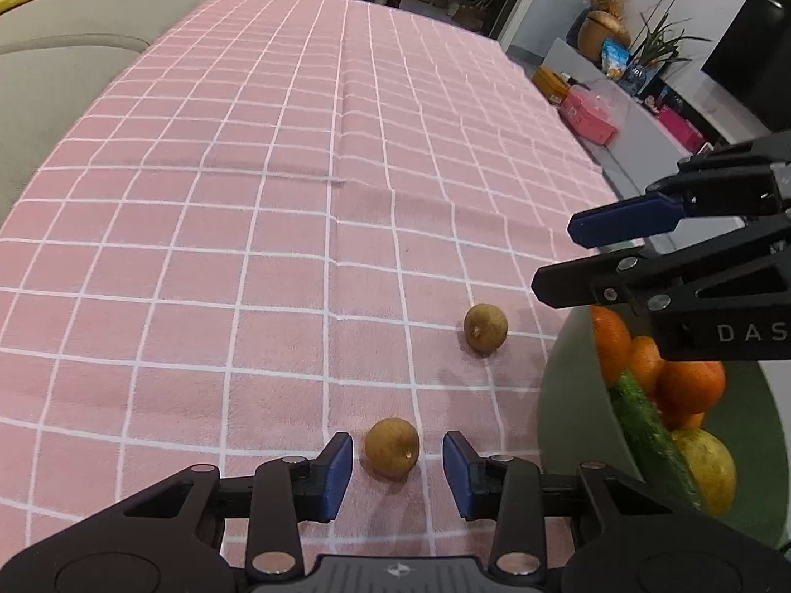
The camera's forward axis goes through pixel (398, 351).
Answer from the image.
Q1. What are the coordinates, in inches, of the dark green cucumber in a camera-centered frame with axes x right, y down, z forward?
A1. [4.9, 2.3, 6.3]

